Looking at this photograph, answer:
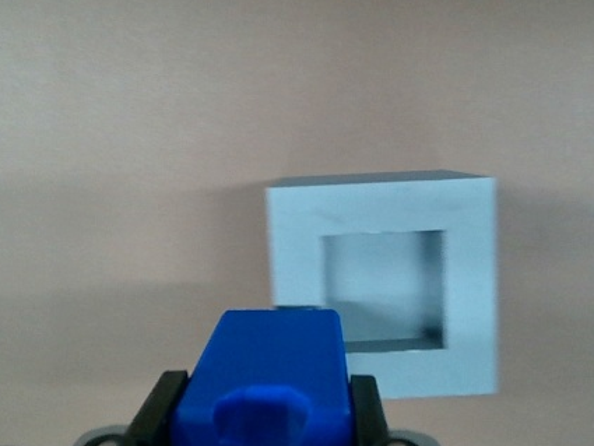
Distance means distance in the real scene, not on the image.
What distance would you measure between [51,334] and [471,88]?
268 mm

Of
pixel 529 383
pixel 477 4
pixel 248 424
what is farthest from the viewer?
pixel 529 383

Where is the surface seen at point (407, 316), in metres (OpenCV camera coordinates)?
(0.048, 0.040, 0.233)

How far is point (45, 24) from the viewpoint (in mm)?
281

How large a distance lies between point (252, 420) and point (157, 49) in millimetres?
211

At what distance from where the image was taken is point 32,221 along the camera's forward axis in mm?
296

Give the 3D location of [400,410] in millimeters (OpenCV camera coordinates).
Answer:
(59, 107, 309)

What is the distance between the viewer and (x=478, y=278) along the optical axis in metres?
0.218

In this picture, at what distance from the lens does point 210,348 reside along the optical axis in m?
0.161

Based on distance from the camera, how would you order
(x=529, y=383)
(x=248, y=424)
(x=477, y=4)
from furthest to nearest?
(x=529, y=383) → (x=477, y=4) → (x=248, y=424)

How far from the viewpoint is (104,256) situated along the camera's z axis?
298mm

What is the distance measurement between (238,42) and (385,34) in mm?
78

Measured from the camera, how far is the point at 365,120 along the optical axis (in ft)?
0.939

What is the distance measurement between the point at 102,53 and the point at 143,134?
4.7 cm

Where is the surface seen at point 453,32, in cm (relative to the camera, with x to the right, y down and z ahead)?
(8.3, -10.1, 27.9)

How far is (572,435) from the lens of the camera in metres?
0.309

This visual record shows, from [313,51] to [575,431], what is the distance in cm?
26.2

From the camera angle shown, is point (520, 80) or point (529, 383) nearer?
point (520, 80)

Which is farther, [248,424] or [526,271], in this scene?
[526,271]

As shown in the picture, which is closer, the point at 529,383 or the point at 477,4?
the point at 477,4

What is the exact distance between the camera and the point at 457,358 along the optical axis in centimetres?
22.3

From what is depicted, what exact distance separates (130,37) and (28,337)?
17.5 cm

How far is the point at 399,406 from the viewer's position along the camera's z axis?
30.8 centimetres
